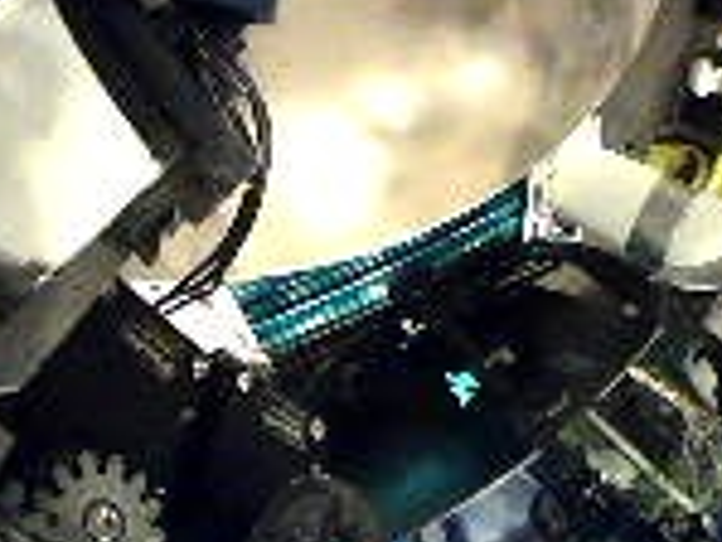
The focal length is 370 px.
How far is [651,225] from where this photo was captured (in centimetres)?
29.9

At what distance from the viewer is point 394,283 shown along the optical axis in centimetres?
38.1

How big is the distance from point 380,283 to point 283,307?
9.8cm

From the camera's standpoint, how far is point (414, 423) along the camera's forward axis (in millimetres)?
376

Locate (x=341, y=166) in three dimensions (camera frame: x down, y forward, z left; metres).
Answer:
(-0.056, 0.194, 0.010)

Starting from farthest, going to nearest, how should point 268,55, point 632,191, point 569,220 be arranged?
point 569,220
point 632,191
point 268,55

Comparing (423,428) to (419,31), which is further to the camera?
(423,428)

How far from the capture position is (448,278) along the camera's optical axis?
419 mm

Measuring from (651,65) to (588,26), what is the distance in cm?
227.6

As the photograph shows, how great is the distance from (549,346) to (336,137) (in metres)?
0.340

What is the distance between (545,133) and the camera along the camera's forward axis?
26.0 centimetres

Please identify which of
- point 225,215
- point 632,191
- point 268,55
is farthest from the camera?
point 632,191

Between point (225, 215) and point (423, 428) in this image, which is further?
point (423, 428)

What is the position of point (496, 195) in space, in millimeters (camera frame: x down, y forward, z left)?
(-75, 384, -148)

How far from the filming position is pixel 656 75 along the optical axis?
5.511 ft

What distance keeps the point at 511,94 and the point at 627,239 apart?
216mm

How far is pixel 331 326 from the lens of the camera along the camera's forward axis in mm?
377

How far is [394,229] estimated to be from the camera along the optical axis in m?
0.241

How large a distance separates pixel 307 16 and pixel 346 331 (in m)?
0.311

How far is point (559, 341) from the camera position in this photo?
0.391 m

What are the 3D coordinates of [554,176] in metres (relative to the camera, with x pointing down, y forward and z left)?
(-0.092, 0.376, -0.218)

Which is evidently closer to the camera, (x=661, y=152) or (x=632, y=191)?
(x=632, y=191)

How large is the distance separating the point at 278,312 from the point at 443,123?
21.8cm
